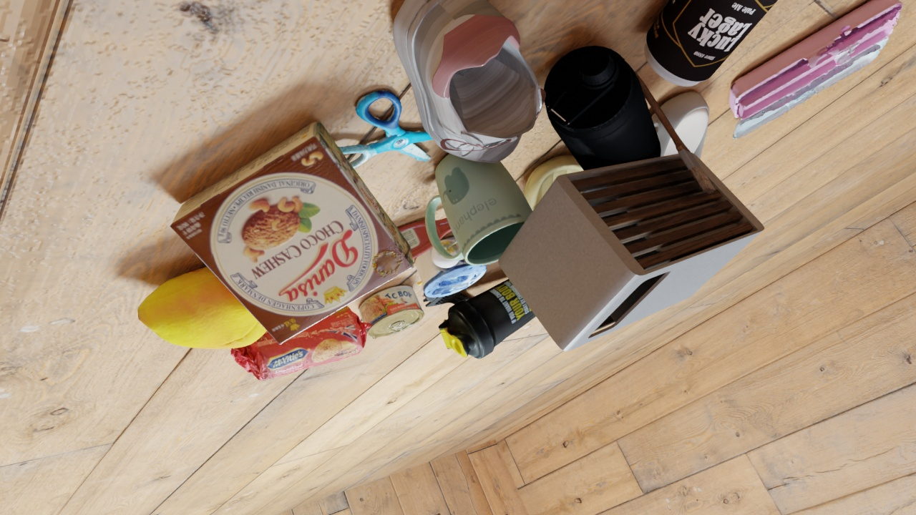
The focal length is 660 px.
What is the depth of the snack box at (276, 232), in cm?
55.9
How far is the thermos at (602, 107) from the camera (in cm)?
63.7
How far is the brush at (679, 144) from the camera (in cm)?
65.3
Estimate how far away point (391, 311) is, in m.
0.919
